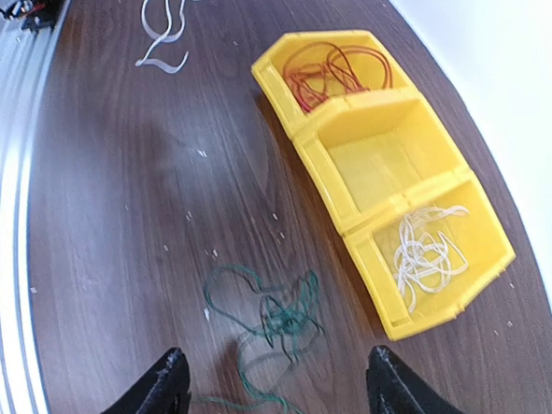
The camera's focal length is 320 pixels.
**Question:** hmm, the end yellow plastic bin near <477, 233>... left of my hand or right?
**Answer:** Right, as far as I can tell.

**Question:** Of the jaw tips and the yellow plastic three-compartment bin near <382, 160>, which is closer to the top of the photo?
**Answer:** The yellow plastic three-compartment bin near <382, 160> is nearer the top of the photo than the jaw tips.

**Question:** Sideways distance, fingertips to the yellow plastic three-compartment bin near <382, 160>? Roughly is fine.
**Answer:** Around 6 in to the right.

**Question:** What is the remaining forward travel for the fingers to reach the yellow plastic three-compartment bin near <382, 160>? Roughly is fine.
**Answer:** About 13 in along the axis.

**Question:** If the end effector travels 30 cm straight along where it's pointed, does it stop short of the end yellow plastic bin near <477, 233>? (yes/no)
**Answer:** no

